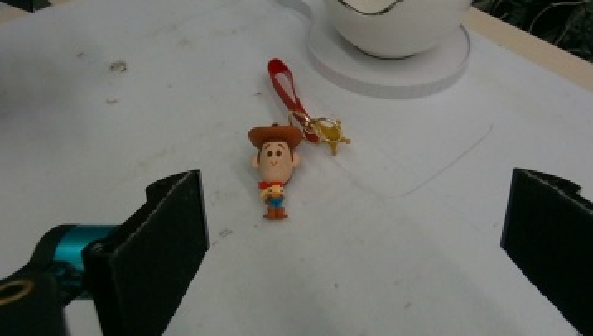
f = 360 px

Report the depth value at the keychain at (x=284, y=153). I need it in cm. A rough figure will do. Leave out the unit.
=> 26
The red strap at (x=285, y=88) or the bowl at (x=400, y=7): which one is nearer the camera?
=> bowl
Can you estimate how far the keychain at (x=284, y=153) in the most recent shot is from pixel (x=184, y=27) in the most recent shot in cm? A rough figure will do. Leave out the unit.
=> 25
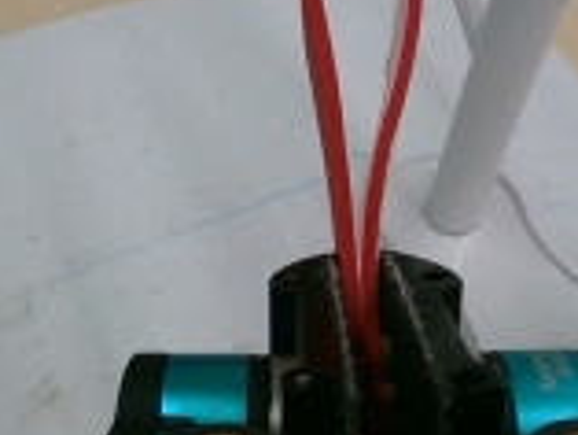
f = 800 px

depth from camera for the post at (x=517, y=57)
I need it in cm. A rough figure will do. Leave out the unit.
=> 23
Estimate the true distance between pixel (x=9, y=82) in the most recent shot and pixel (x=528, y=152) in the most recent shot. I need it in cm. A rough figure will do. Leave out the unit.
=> 22
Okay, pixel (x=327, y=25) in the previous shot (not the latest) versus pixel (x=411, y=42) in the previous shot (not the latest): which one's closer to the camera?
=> pixel (x=411, y=42) in the previous shot (not the latest)
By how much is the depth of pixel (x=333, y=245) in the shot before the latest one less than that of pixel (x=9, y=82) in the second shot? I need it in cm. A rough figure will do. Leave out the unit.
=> 11
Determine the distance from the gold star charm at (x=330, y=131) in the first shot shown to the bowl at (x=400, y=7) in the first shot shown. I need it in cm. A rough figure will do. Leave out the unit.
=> 11
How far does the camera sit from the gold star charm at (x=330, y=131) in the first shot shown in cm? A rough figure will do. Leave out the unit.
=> 28
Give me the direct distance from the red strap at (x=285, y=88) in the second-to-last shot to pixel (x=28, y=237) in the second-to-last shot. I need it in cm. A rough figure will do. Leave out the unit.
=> 23
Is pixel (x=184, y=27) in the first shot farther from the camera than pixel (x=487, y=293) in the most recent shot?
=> yes
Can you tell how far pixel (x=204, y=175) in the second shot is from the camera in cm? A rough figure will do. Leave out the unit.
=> 33
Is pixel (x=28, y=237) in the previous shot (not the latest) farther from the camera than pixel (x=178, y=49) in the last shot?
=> no
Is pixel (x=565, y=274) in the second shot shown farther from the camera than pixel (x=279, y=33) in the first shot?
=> no
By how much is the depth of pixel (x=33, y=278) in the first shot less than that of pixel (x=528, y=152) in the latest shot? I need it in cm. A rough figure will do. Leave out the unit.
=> 28
